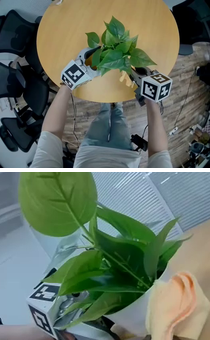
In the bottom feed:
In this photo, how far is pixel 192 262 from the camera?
0.913 ft

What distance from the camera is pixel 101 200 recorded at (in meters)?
1.22

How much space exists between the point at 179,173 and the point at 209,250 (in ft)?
2.47

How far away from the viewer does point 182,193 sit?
0.72m

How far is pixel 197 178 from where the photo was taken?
609mm

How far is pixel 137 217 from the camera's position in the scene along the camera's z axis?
1.05 meters

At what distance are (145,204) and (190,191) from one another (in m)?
0.38

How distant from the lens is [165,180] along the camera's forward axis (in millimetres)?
774

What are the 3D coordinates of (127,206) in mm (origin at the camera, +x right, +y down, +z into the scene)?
(172, -446, 1070)

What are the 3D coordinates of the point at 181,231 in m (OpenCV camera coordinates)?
(0.592, -0.221, 0.831)

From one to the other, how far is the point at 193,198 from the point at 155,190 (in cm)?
29.6

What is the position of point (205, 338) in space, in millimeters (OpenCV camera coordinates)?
(113, 103, 88)

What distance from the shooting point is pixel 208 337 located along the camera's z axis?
0.09 meters

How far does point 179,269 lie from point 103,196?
110.5 cm

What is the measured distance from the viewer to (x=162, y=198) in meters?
0.84

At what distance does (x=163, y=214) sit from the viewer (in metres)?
0.89
